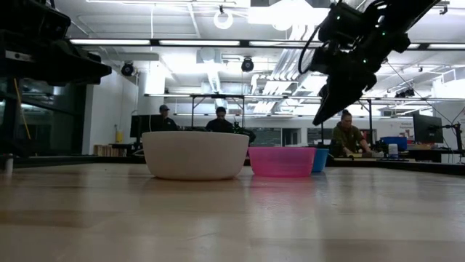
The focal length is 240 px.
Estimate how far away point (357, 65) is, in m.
0.360
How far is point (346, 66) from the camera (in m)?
0.363
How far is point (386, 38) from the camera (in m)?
0.417
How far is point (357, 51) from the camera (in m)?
0.428
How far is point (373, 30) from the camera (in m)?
0.428
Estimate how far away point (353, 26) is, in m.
0.435
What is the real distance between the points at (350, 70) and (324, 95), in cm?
11.3
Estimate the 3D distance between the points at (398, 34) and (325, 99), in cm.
17.0
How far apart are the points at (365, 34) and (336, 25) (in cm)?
5.5
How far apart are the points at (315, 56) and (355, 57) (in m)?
0.069
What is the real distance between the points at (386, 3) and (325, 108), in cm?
20.5
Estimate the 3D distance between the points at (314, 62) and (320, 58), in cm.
1.2
